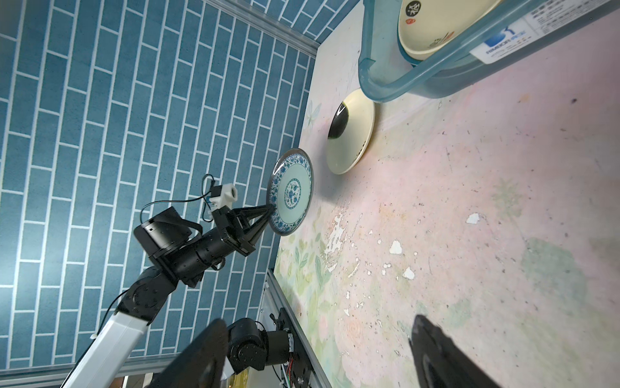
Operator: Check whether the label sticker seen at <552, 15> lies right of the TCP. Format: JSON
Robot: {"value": true}
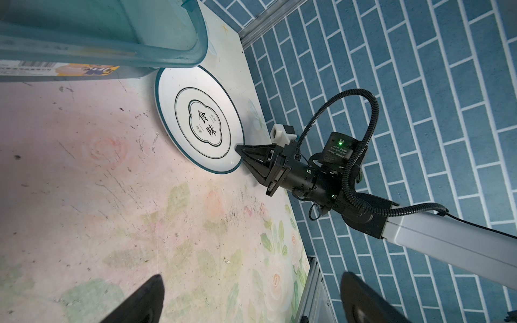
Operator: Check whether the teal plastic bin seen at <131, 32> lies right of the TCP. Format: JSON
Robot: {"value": false}
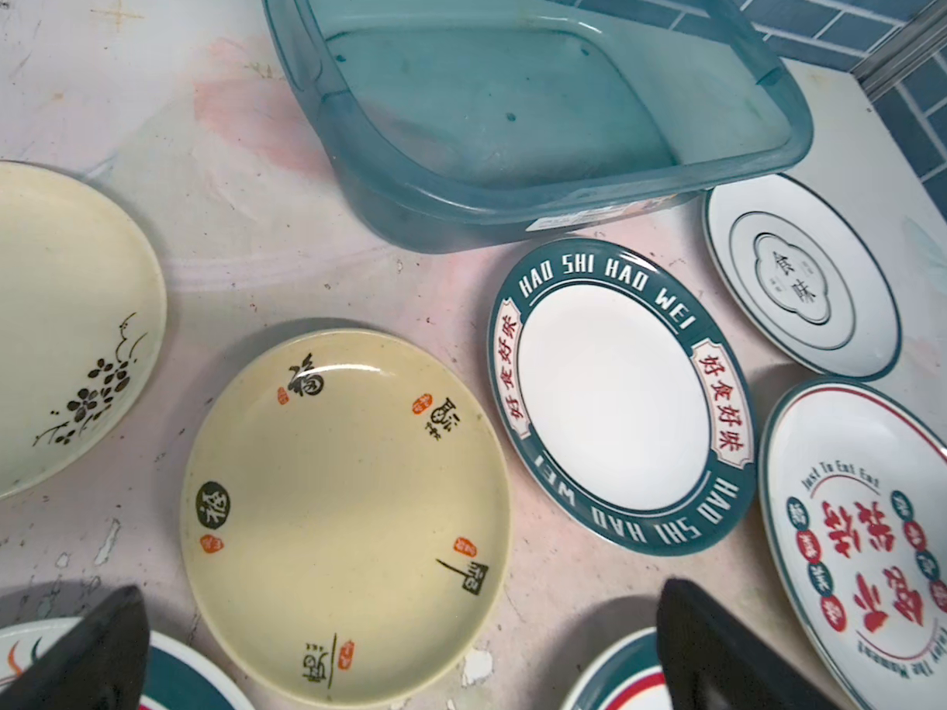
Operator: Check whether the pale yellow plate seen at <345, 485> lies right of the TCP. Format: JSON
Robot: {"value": false}
